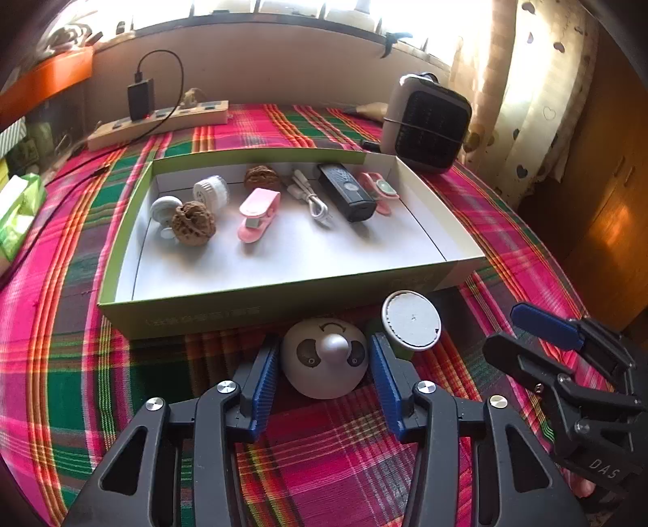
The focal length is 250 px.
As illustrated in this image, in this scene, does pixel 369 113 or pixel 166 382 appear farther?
pixel 369 113

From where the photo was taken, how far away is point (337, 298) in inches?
5.14

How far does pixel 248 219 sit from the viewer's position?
0.16 m

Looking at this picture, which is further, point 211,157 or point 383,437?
point 211,157

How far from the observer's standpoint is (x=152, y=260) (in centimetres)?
13.9

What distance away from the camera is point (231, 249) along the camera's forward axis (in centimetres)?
16.0

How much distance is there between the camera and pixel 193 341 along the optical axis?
11.7cm

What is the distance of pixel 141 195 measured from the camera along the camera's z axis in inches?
5.55

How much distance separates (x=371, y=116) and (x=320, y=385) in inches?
20.65

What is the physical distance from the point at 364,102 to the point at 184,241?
22.05 inches

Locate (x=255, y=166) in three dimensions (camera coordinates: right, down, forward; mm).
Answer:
(-61, -97, 200)

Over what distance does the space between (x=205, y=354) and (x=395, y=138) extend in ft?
1.02

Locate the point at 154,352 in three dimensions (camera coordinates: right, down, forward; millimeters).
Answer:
(-91, 41, 107)

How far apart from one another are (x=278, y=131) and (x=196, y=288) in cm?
28.4

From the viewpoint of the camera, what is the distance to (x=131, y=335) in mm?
100

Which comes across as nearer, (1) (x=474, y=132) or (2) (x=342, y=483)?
(2) (x=342, y=483)

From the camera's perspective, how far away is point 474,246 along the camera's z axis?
166mm
